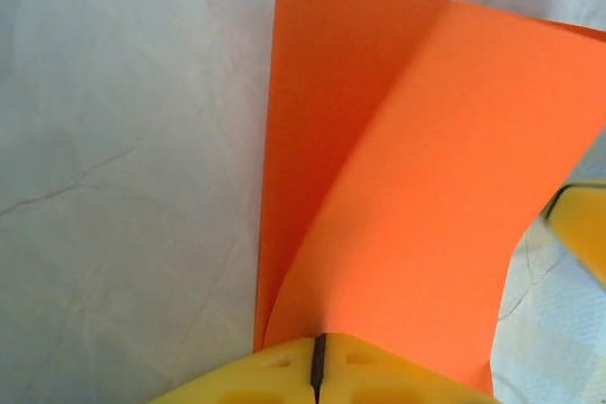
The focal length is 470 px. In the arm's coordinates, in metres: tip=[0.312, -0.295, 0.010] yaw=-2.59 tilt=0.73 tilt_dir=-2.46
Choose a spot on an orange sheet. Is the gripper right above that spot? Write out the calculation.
Orange sheet: pixel (430, 117)
Where the gripper would land: (315, 360)
Error right in the picture: about 0.025 m
Error up in the picture: about 0.046 m
Picture right, in the arm's axes = (cos(yaw), sin(yaw)) = (cos(-2.59), sin(-2.59)) = (-0.852, -0.524)
Picture up, in the arm's axes = (-sin(yaw), cos(yaw)) = (0.524, -0.852)
Move = error right * picture right + error up * picture up = 0.025 * (-0.852, -0.524) + 0.046 * (0.524, -0.852) = (0.003, -0.052) m
Target = tip + move = (0.312, -0.295) + (0.003, -0.052) = (0.315, -0.347) m
Distance to move = sqrt(0.003^2 + (-0.052)^2) = 0.052 m
Lined up (within 0.02 m)? 0.052 >= 0.02, so no
